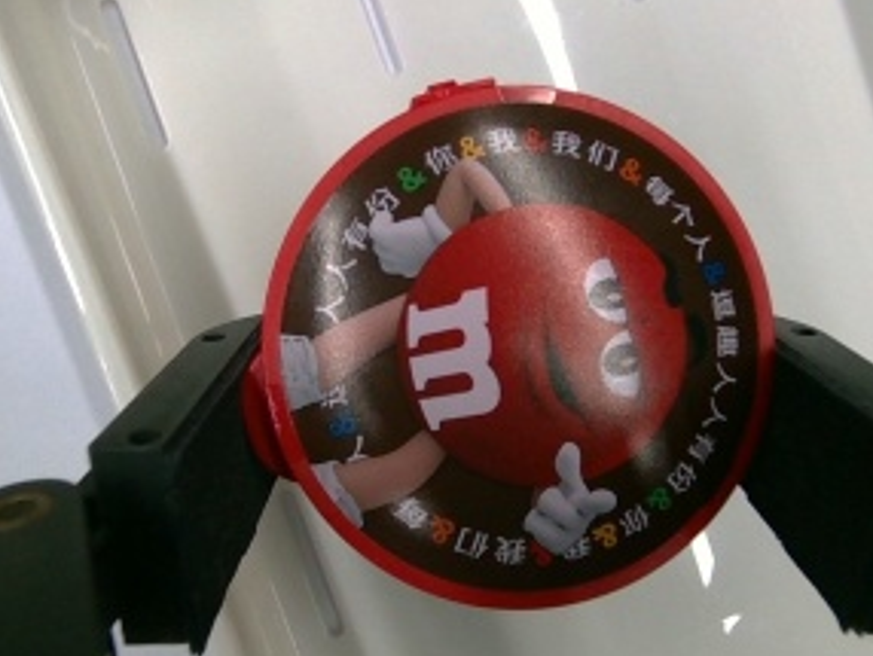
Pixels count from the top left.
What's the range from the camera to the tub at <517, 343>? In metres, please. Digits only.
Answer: 0.08
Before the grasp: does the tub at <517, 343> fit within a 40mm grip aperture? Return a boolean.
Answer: False
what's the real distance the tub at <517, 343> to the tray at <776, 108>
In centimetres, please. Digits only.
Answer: 13
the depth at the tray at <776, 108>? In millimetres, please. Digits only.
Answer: 169
